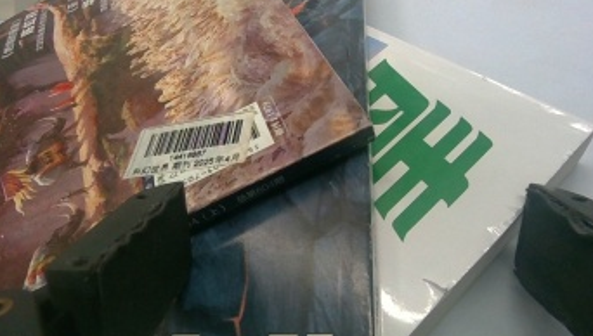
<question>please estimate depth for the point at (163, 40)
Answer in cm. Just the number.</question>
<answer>15</answer>
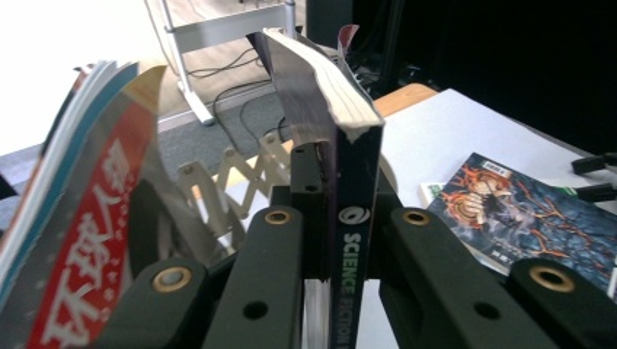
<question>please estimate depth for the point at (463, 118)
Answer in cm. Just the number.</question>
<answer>64</answer>
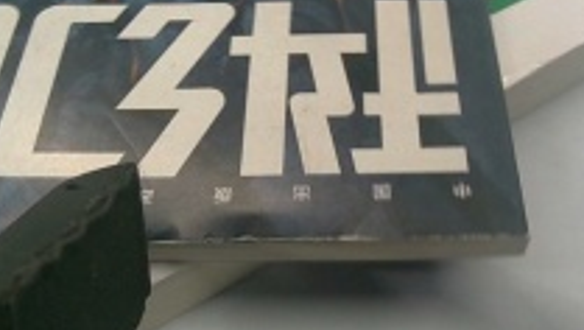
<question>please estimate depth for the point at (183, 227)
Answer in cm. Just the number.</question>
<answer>10</answer>
